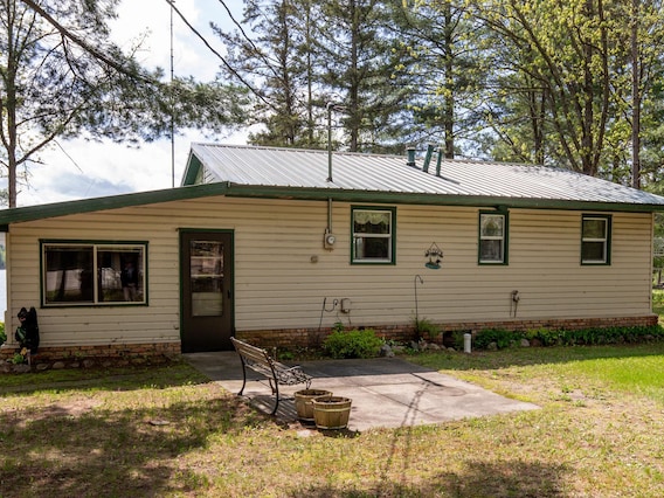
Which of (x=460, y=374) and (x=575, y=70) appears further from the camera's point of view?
(x=575, y=70)

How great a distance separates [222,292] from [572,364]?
6228mm

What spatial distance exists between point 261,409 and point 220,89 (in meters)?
4.20

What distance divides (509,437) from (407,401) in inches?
66.8

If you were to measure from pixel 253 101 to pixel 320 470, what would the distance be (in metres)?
5.86

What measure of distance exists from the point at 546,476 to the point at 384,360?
5.49 m

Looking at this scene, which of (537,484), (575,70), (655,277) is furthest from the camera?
(655,277)

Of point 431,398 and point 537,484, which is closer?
point 537,484

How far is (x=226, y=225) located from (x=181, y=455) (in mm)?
5654

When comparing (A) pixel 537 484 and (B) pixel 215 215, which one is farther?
(B) pixel 215 215

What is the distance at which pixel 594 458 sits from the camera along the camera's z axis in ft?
16.9

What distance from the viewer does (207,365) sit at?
9.20 meters

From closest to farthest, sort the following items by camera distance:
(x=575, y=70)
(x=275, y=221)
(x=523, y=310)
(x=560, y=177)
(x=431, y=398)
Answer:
(x=431, y=398) < (x=275, y=221) < (x=523, y=310) < (x=560, y=177) < (x=575, y=70)

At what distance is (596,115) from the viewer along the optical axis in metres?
22.8

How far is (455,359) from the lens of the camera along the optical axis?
10403mm

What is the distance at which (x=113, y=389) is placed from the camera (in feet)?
25.0

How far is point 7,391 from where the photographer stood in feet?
24.6

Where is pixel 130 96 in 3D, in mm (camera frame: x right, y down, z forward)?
(-2634, -1992, 7503)

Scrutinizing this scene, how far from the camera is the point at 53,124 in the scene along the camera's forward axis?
28.6ft

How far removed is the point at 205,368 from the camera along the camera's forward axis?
8.94 meters

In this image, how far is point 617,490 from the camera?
4.47 m

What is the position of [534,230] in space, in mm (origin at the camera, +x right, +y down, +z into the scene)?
(4454, -398, 12735)

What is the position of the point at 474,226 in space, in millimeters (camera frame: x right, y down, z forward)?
(2996, -481, 12217)
